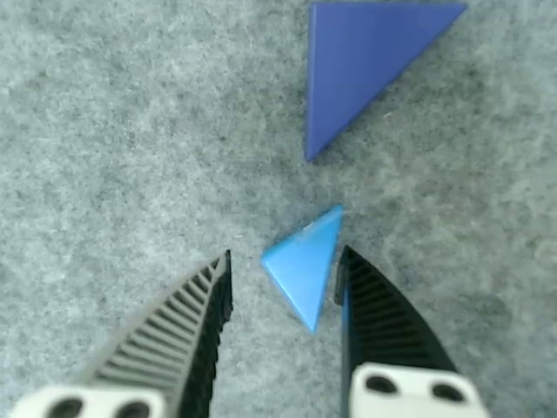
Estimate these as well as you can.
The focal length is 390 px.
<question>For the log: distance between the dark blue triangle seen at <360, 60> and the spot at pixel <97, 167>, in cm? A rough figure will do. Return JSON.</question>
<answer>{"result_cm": 10}</answer>
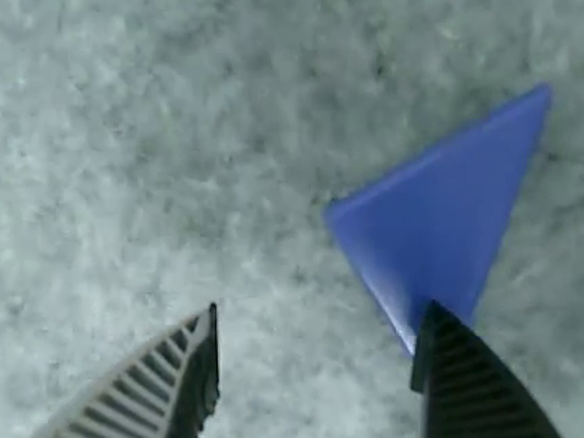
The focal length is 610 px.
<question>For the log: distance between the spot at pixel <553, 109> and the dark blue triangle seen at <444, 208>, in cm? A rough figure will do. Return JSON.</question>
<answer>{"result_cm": 3}</answer>
